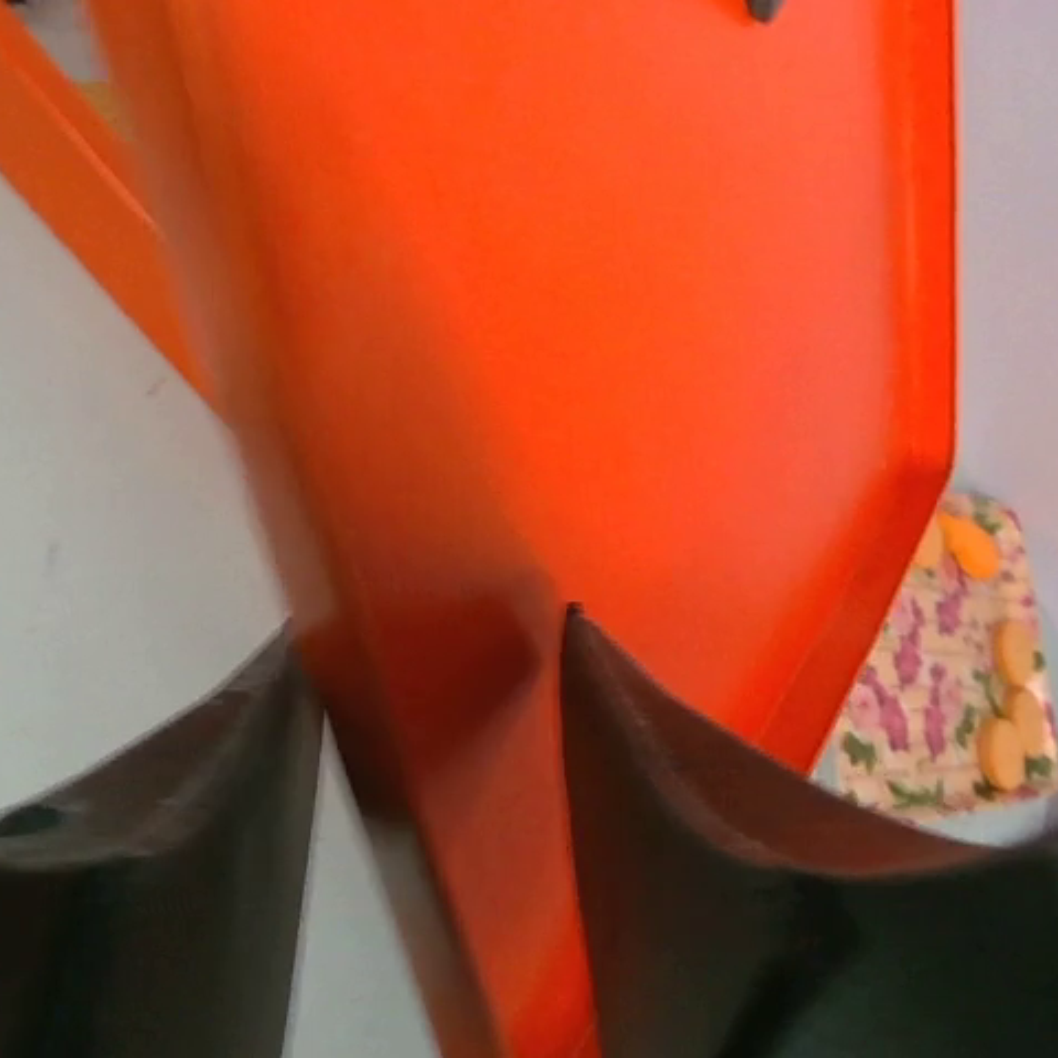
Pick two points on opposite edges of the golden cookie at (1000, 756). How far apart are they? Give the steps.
Physical size ≈ 4.8 cm
Endpoints: (1000, 717), (1000, 790)
Size in pixels = 790 - 717 = 73 px
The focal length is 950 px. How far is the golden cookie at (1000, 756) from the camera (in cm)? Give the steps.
Distance = focal length · physical size / size in pixels = 950 · 4.8 / 73 = 62.5 cm
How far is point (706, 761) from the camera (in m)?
0.089
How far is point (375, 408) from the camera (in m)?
0.119
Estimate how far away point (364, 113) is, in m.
0.115
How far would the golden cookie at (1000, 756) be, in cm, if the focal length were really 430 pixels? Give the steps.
Distance = focal length · physical size / size in pixels = 430 · 4.8 / 73 = 28.3 cm
